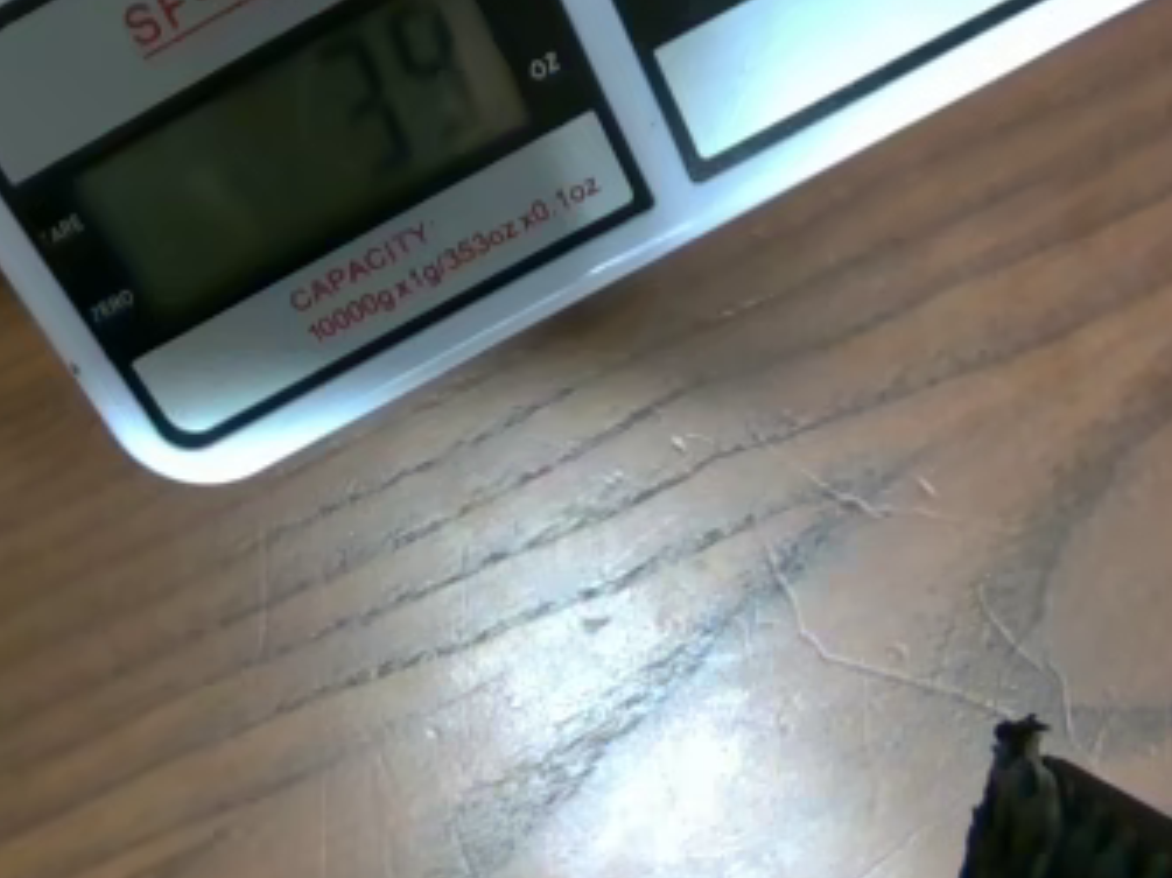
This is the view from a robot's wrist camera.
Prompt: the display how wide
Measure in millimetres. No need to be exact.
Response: About 21 mm, judging by the image.

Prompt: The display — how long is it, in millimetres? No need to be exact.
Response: My estimate is 51 mm.

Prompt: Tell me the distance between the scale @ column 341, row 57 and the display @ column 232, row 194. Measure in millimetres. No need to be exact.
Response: They're about 21 mm apart.

